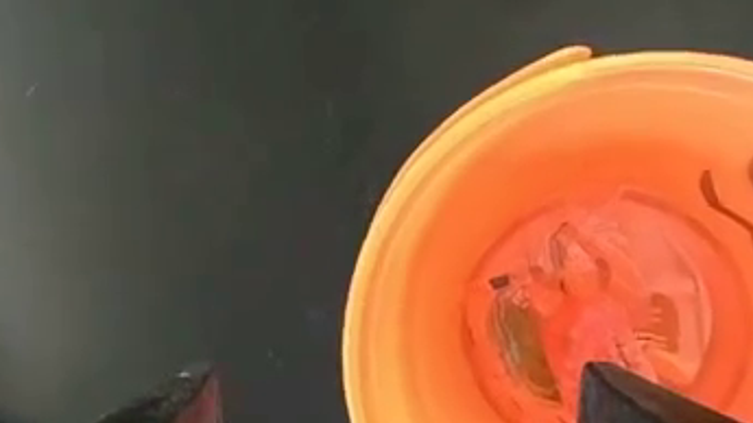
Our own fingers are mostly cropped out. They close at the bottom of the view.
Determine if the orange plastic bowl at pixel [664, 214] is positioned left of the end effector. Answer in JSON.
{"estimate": false}

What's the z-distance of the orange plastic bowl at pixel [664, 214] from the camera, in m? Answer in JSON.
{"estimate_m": 0.260}

